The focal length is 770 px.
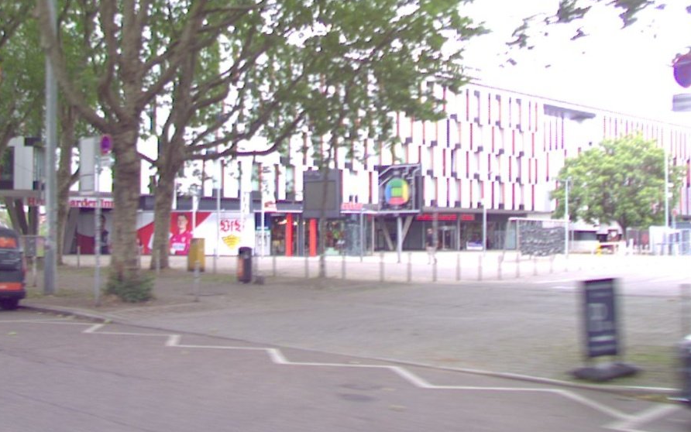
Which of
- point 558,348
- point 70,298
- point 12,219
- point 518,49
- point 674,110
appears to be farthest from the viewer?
point 12,219

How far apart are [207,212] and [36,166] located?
501 inches

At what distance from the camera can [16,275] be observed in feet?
52.9

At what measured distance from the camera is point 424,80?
2358 centimetres

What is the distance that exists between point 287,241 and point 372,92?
3056cm

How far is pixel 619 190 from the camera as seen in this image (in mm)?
72339

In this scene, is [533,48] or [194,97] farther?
[194,97]

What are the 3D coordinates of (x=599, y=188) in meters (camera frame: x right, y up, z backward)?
(24.50, 2.59, -76.53)

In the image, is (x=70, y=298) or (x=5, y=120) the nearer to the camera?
(x=70, y=298)

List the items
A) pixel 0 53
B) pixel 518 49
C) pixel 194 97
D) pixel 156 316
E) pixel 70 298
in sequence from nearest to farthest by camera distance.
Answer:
pixel 156 316
pixel 518 49
pixel 70 298
pixel 194 97
pixel 0 53

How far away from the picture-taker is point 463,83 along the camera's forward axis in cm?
2408

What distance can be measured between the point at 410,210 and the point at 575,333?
28.2 meters

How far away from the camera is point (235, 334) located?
12.9 m

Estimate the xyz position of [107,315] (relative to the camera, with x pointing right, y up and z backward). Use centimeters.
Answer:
(-484, -196, -1541)

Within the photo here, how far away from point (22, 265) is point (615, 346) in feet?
39.0

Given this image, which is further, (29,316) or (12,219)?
(12,219)

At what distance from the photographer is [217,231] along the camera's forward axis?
57.5 m

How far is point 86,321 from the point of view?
1484cm

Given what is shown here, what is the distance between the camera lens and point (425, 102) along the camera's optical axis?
26.8 metres

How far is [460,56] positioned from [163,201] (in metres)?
11.7

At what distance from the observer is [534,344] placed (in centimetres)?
1172

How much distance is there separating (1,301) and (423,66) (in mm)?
15253

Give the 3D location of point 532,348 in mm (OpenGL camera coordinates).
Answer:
(2718, -1892, -11477)
